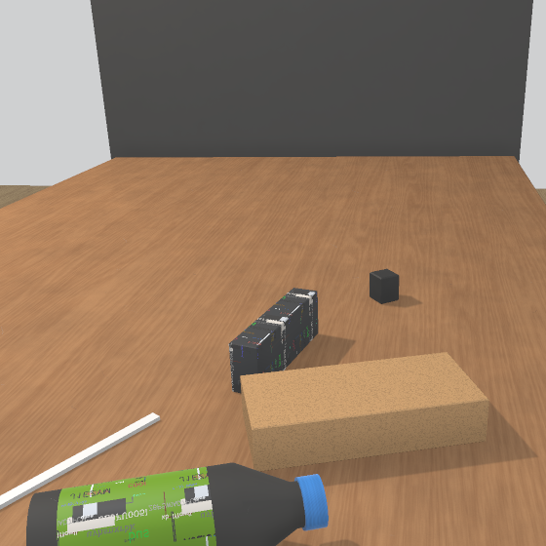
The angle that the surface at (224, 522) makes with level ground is 55 degrees.
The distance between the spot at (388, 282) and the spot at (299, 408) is 0.28 metres.
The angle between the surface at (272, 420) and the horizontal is 1 degree.
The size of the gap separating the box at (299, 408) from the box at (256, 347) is 0.02 metres.
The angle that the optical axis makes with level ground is 20 degrees.
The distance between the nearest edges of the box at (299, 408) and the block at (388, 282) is 0.18 metres.
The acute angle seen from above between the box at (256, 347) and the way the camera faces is 27 degrees.
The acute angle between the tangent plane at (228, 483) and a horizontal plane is 14 degrees.
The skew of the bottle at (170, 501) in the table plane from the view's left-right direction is 11 degrees.
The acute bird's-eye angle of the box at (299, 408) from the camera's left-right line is 9 degrees.
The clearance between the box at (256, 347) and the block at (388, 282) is 0.10 metres.
